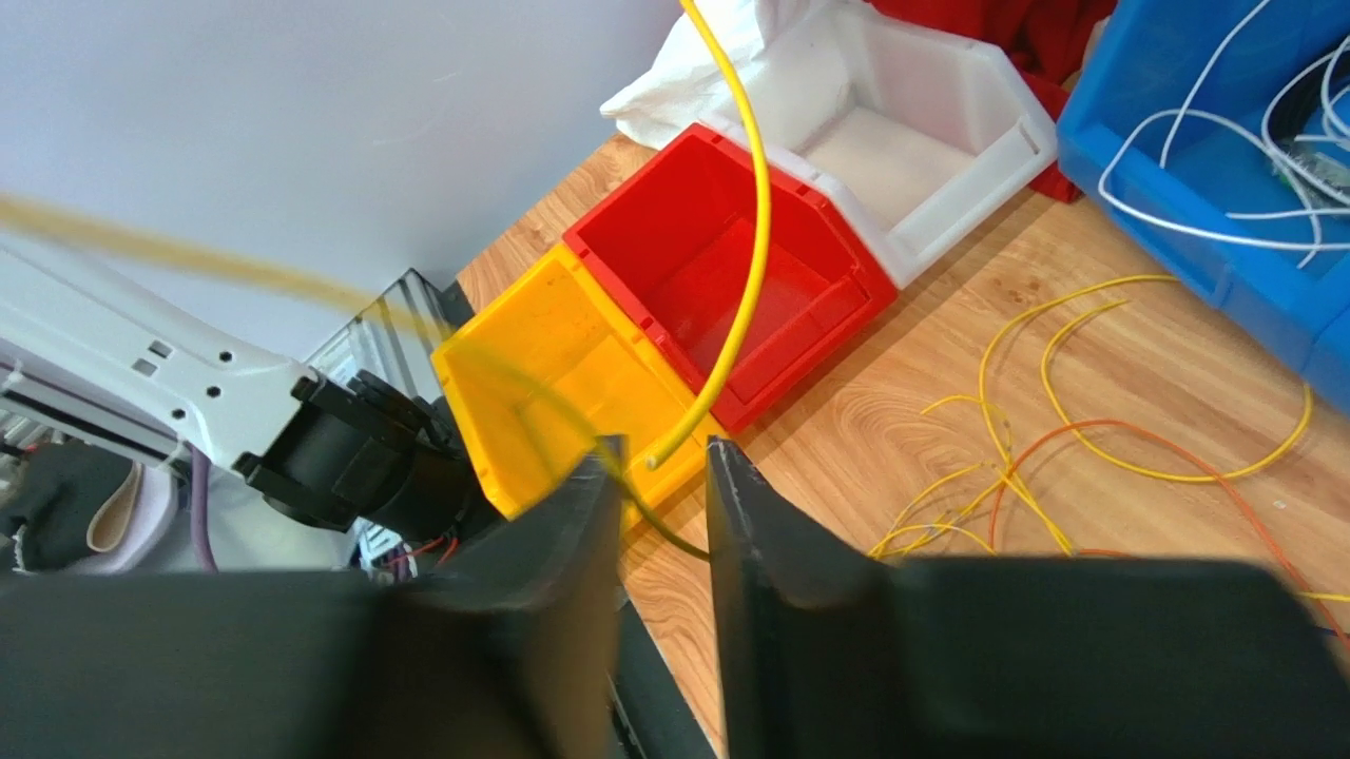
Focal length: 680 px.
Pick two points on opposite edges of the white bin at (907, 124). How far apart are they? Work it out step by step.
Actual span ≈ 11.9 cm
Edge pixels: (814, 186), (981, 43)
Span in the image = √((981 − 814)² + (186 − 43)²) = 220 px
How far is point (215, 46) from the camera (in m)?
0.532
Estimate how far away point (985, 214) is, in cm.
36.8
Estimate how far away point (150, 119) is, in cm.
54.0
